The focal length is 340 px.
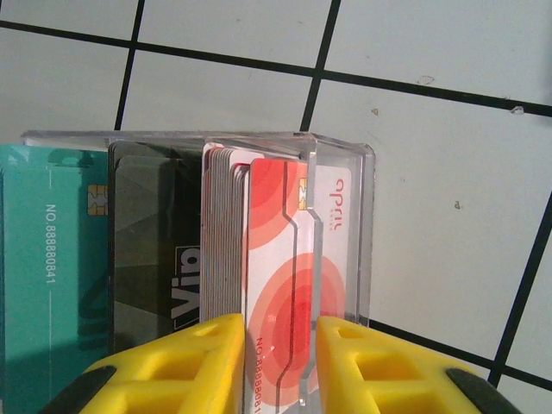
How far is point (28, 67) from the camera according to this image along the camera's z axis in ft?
0.65

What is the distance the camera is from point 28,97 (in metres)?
0.20

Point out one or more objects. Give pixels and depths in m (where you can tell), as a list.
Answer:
- clear box [341, 155]
- red card [276, 259]: 0.109 m
- teal card [43, 259]: 0.113 m

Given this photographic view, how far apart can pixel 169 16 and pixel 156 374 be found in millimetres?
166

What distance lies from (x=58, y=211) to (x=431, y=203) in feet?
0.46

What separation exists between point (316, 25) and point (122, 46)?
102 millimetres

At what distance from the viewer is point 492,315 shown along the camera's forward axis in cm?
13.3

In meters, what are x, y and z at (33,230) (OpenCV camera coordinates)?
(-0.079, 0.007, 0.111)

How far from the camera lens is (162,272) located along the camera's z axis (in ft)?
0.38

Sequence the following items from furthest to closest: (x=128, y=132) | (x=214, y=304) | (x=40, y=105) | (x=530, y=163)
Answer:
(x=40, y=105) > (x=128, y=132) > (x=530, y=163) > (x=214, y=304)

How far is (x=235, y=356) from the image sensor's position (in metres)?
0.09

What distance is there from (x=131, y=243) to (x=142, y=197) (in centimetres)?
1.6

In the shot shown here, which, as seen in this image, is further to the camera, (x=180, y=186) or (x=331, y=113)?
(x=331, y=113)

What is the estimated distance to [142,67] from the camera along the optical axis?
0.17m

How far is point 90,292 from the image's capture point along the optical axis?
0.12 m

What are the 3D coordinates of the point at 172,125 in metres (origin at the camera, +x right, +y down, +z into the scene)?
(-0.051, -0.042, 0.171)

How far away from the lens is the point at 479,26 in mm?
131

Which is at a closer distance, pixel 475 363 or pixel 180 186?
pixel 180 186
